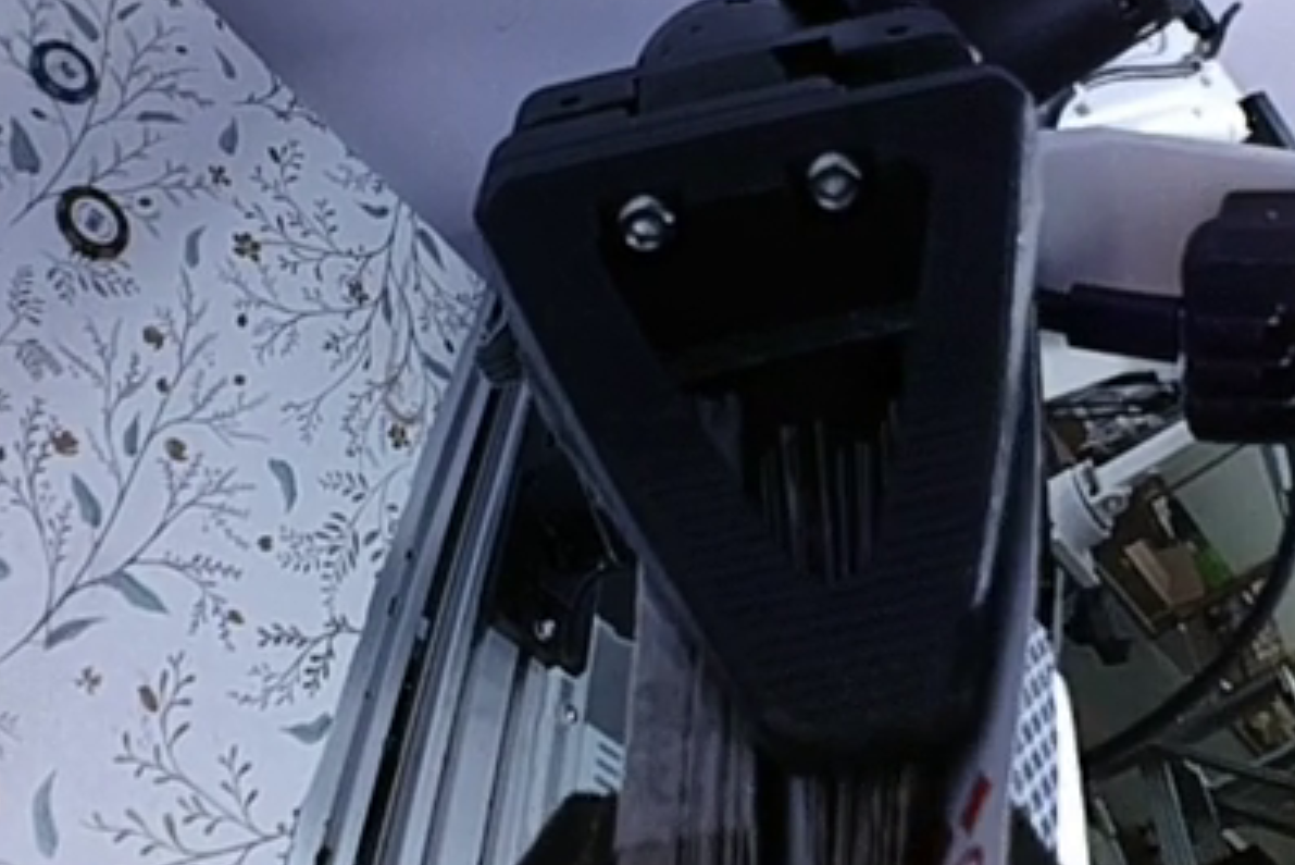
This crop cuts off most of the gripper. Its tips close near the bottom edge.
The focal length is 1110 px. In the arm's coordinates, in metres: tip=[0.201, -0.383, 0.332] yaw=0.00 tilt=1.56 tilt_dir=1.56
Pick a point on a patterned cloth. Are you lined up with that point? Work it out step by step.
Patterned cloth: at (73, 612)
Spot straight below the gripper: below the picture
Offset right in the picture ≈ -0.029 m
Offset up in the picture ≈ 0.188 m
Picture right, in the arm's axes = (cos(yaw), sin(yaw)) = (cos(0.00), sin(0.00)) = (1.000, 0.000)
Picture up, in the arm's axes = (-sin(yaw), cos(yaw)) = (0.000, 1.000)
Move = offset right × picture right + offset up × picture up = -0.029 × (1.000, 0.000) + 0.188 × (0.000, 1.000) = (-0.029, 0.188) m
New position = tip + move = (0.201, -0.383) + (-0.029, 0.188) = (0.172, -0.195) m
Length of the move = √((-0.029)² + 0.188²) = 0.190 m
Lined up (within 0.02 m)? 0.190 ≥ 0.02, so no
